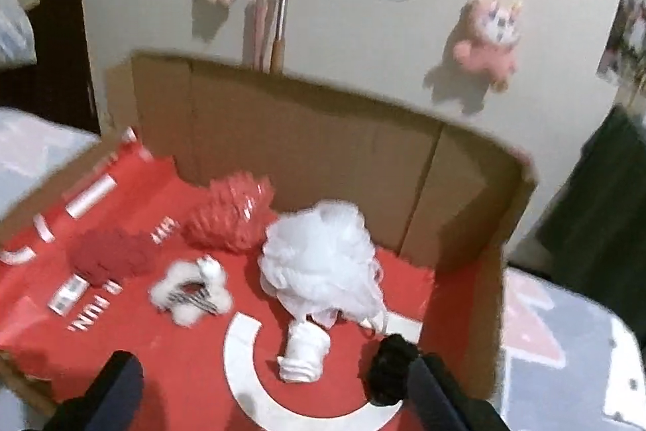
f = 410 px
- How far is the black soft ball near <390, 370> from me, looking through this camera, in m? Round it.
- 0.25 m
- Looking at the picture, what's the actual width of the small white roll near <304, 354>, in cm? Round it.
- 3 cm
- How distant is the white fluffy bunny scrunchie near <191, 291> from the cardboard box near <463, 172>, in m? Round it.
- 0.23 m
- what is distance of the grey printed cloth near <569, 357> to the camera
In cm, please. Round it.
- 29 cm
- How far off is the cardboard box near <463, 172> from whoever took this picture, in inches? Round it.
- 11 in
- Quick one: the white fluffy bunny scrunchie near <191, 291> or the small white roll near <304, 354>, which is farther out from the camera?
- the white fluffy bunny scrunchie
